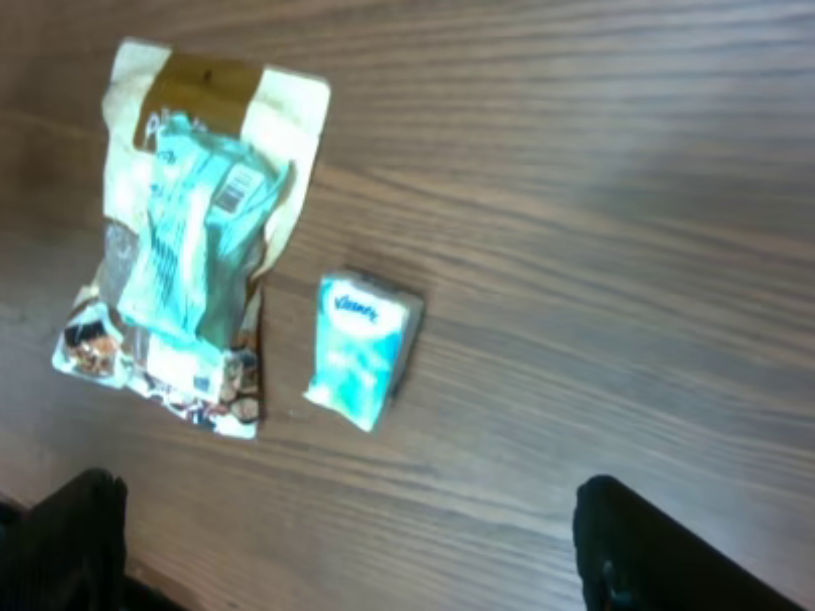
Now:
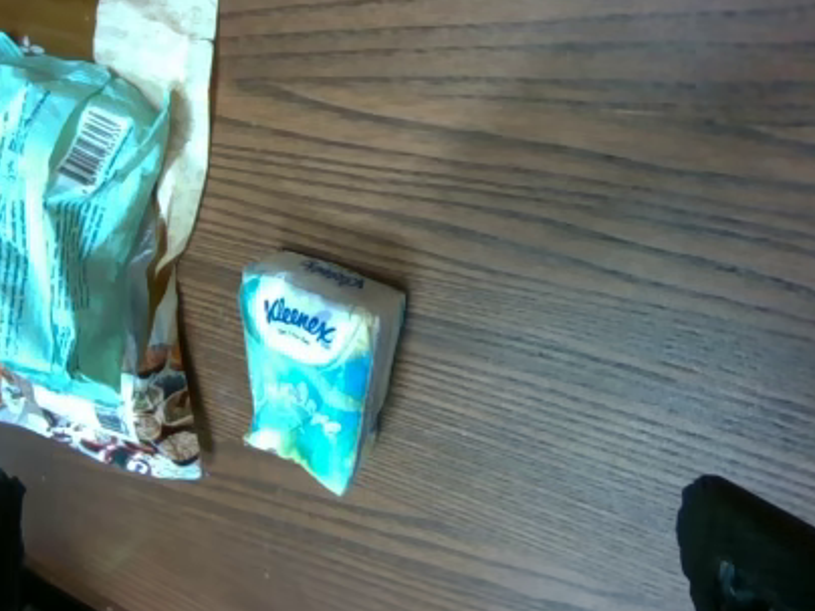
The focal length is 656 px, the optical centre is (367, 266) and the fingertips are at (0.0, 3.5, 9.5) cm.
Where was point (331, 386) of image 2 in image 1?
[374, 352]
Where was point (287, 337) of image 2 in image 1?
[348, 320]
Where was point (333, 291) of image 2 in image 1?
[380, 292]
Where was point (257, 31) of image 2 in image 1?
[348, 133]
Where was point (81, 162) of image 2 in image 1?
[227, 199]
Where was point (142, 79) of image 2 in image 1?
[269, 154]
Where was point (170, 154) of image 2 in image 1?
[279, 201]
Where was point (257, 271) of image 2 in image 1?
[331, 277]
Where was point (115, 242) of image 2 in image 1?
[235, 254]
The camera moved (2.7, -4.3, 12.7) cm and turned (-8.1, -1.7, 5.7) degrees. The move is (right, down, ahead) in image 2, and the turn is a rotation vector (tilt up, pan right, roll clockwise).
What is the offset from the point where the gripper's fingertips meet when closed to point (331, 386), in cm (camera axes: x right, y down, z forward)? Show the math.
Match in image 1: (374, 352)
Lens distortion: small
Corrected for the turn = (374, 352) rotated by (8.1, 1.7, -5.7) degrees = (397, 257)
Disparity in y = 257 - 386 = -129 px
Pixels from centre = 257 - 266 = -9 px
Depth = (focal length * move down - pixels from centre * move ahead) / disparity = (656 * (-4.3) - (-9) * 12.7) / (-129) = (-2820.8 - (-114.3)) / (-129) = -2706.5 / (-129) = 21.0 cm
Right of the camera = (x - centre x) * depth / focal length = (331 - 367) * 21.0 / 656 = -1.2 cm
Down from the camera = (y - centre y) * depth / focal length = (386 - 266) * 21.0 / 656 = 3.8 cm
Offset = (right, down, depth) - fingertips = (-1.2, 3.8, 21.0) - (0.0, 3.5, 9.5) = (-1.2, 0.3, 11.5) cm
Between the fingers? no
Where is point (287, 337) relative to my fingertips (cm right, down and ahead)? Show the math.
Match in image 1: (348, 320)
Lens distortion: small
Corrected for the turn = (348, 320) rotated by (8.1, 1.7, -5.7) degrees = (368, 228)
Disparity in y = 228 - 337 = -109 px
Pixels from centre = 228 - 266 = -38 px
Depth = (focal length * move down - pixels from centre * move ahead) / disparity = (656 * (-4.3) - (-38) * 12.7) / (-109) = (-2820.8 - (-482.6)) / (-109) = -2338.2 / (-109) = 21.5 cm
Right of the camera = (x - centre x) * depth / focal length = (287 - 367) * 21.5 / 656 = -2.6 cm
Down from the camera = (y - centre y) * depth / focal length = (337 - 266) * 21.5 / 656 = 2.3 cm
Offset = (right, down, depth) - fingertips = (-2.6, 2.3, 21.5) - (0.0, 3.5, 9.5) = (-2.6, -1.2, 12.0) cm
Between the fingers? no
